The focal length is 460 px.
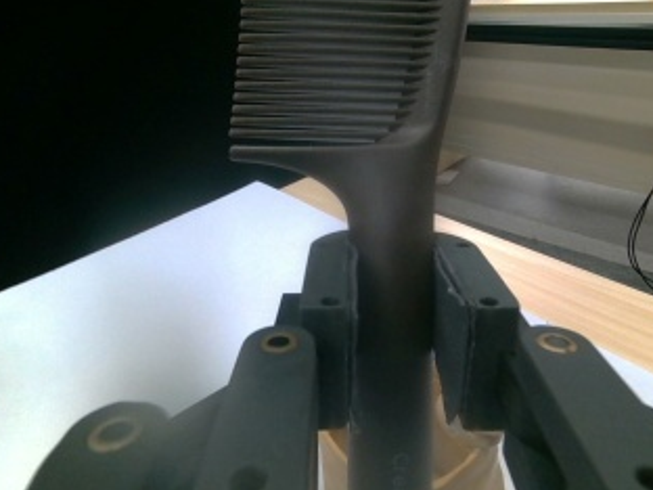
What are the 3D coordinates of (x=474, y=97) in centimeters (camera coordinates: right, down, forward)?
(51.1, -51.0, 154.1)

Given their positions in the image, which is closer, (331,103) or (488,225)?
(331,103)

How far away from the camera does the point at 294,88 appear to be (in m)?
0.086

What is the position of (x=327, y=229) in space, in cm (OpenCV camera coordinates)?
(0.2, -1.6, 47.1)

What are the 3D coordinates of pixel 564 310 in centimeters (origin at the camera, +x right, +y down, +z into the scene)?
(18.9, 5.2, 35.1)

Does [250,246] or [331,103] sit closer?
[331,103]

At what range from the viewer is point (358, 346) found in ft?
0.294

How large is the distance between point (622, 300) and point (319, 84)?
0.367m

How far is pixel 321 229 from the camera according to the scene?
47.4cm

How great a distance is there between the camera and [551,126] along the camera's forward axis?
1.368 meters

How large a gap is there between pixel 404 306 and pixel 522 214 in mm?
1797

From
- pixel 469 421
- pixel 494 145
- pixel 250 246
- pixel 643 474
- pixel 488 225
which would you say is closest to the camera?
pixel 643 474

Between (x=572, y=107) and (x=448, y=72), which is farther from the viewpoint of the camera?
(x=572, y=107)

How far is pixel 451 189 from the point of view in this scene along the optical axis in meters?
1.983

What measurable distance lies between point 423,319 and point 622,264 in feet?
5.139

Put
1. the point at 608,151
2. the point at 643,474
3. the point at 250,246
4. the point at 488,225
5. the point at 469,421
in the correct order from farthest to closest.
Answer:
the point at 488,225 > the point at 608,151 > the point at 250,246 > the point at 469,421 > the point at 643,474

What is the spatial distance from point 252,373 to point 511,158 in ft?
5.360

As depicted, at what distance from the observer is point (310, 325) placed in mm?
75

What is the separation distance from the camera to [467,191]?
6.377ft

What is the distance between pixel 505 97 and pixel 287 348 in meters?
1.576

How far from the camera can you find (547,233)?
1582 millimetres

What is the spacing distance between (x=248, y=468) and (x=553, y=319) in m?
0.351

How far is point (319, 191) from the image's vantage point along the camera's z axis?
1.906 feet
